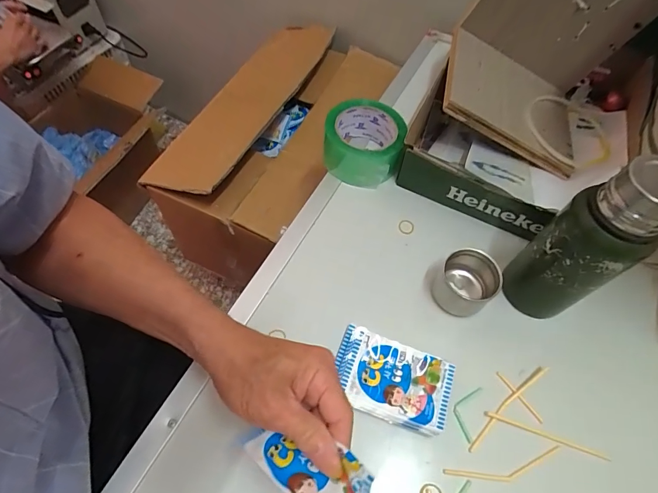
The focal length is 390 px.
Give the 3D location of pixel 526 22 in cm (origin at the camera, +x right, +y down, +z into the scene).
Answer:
(29.8, -33.9, 59.5)

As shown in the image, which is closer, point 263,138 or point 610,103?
point 610,103

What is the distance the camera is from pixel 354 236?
50.1 centimetres

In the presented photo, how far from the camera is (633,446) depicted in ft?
1.35

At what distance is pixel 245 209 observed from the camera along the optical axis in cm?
64.3

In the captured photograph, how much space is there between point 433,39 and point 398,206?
0.40 meters

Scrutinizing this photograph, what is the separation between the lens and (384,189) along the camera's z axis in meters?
0.53

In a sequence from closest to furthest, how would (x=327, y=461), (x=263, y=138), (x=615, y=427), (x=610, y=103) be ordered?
1. (x=327, y=461)
2. (x=615, y=427)
3. (x=610, y=103)
4. (x=263, y=138)

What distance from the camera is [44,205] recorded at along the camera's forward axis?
11.44 inches

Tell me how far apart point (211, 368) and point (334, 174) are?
31.9 cm

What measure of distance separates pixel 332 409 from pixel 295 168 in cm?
48.2

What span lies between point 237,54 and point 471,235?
83.0cm

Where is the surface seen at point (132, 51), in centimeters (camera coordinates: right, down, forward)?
(-62.2, -62.0, 124.8)

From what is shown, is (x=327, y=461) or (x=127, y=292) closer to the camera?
(x=327, y=461)

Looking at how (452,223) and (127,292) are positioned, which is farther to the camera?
(452,223)

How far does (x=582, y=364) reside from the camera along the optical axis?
438mm

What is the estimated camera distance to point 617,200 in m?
0.32

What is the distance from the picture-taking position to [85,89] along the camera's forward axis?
3.702 feet

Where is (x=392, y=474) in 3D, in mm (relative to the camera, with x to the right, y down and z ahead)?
(58, 208, 359)

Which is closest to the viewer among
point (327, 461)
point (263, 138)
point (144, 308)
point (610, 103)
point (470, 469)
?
point (327, 461)

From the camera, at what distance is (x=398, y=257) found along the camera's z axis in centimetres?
48.8

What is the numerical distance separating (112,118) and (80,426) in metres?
1.13

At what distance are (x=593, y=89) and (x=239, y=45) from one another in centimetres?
78.2
